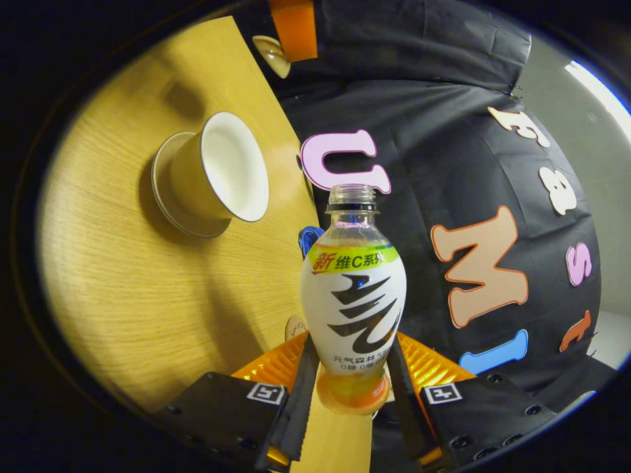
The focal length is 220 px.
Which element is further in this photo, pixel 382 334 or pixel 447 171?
pixel 447 171

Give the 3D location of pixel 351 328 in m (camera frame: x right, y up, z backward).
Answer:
(0.016, -0.050, -0.091)

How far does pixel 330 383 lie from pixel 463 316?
0.632m

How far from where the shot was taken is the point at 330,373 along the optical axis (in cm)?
10.7

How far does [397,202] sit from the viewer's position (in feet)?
2.168

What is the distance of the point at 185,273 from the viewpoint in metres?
0.111

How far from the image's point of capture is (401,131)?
731 mm

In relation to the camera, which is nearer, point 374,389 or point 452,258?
point 374,389

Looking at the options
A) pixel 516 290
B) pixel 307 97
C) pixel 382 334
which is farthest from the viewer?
pixel 307 97

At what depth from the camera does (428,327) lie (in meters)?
0.545

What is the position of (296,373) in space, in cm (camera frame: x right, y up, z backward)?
(-1.3, -7.7, -8.5)

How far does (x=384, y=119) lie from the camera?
77.1cm

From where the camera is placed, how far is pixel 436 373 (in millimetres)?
69

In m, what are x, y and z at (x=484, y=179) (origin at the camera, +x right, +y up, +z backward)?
(0.606, 0.254, -0.563)

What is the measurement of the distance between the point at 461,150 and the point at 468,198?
0.788ft

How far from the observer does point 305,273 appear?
0.337 feet

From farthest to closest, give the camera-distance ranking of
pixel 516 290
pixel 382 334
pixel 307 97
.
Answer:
pixel 307 97 → pixel 516 290 → pixel 382 334

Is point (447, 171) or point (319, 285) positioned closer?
point (319, 285)

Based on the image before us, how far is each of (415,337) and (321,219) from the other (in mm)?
547

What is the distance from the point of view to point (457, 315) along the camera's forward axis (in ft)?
1.693

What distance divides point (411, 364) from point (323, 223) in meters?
0.635

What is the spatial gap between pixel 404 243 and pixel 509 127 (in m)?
0.820
